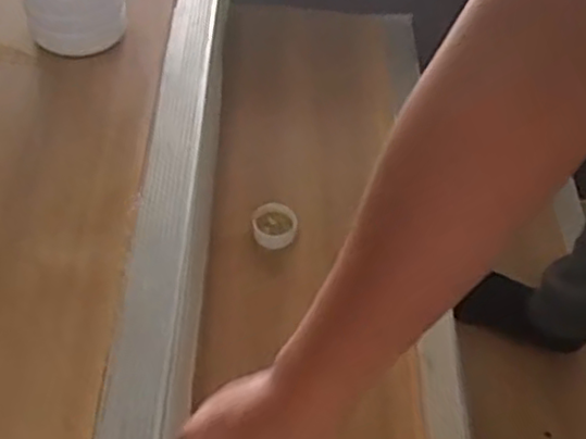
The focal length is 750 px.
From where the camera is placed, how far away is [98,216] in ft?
1.977

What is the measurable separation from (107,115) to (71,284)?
0.574ft

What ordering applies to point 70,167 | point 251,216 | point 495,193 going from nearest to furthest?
point 495,193 < point 70,167 < point 251,216

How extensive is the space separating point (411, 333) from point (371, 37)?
2.578 ft

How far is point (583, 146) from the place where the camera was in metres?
0.328

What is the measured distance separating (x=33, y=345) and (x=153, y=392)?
0.316ft

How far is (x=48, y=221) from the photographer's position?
59.5 centimetres

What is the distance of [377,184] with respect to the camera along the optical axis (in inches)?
13.68

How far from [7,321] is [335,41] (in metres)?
0.684

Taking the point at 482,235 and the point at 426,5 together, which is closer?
the point at 482,235

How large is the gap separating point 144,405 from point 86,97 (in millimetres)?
305

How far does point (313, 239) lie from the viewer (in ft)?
2.770

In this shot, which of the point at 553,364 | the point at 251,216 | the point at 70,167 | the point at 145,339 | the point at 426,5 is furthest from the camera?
the point at 426,5

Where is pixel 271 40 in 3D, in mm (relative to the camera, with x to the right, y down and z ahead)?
(-31, -253, 1058)

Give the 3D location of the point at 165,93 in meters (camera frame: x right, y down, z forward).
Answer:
(-0.116, -0.115, 0.681)

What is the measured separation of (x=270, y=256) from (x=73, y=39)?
306 mm

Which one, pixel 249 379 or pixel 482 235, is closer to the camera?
pixel 482 235

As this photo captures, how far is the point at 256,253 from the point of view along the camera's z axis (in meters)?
0.825

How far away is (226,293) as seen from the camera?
31.50 inches

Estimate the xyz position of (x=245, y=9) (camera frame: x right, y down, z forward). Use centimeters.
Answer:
(-6.7, -29.4, 104.6)

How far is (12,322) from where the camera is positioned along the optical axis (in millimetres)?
540

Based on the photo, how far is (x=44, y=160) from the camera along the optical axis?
24.74 inches

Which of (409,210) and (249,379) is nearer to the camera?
(409,210)
